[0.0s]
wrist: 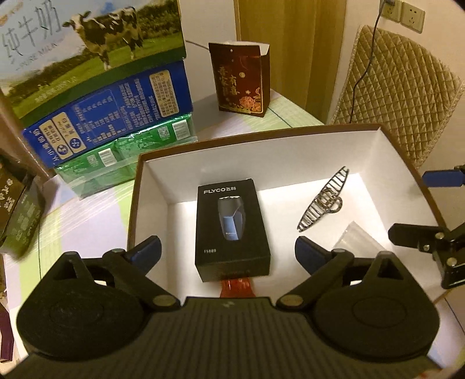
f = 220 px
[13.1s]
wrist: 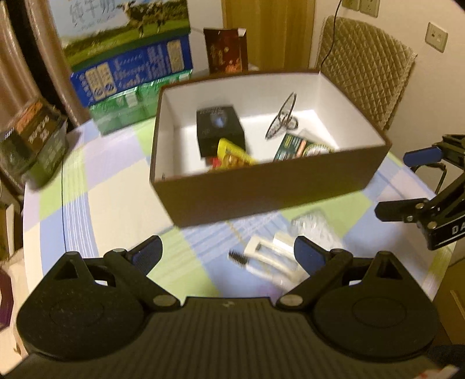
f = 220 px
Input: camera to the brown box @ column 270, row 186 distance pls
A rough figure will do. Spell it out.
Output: two hundred seventy-six millimetres
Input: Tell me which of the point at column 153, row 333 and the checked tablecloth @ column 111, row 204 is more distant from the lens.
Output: the checked tablecloth @ column 111, row 204
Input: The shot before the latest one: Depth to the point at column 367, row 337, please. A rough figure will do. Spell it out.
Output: thirty-seven millimetres
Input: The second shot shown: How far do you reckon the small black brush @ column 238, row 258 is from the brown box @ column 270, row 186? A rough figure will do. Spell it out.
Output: one hundred seven millimetres
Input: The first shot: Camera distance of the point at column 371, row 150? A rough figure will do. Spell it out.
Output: two hundred eighty-six millimetres
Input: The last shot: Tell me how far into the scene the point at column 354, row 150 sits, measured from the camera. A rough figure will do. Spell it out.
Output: two hundred forty-six millimetres
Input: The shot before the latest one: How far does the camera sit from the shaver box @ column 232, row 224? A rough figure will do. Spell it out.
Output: two hundred forty-five millimetres
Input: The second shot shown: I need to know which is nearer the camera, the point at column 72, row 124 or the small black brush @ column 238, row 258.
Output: the small black brush @ column 238, row 258
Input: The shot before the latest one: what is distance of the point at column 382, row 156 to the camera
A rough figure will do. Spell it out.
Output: two hundred sixty-five millimetres
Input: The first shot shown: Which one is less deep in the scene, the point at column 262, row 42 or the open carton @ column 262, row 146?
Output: the open carton @ column 262, row 146
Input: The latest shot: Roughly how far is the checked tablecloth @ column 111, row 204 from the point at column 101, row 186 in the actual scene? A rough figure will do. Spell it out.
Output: fifty-nine millimetres
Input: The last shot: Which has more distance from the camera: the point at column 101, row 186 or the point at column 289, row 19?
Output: the point at column 289, row 19
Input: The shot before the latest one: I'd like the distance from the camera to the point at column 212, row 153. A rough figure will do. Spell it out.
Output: two hundred sixty-three millimetres
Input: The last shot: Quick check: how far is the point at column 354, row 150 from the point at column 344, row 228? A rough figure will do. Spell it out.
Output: one hundred thirty millimetres
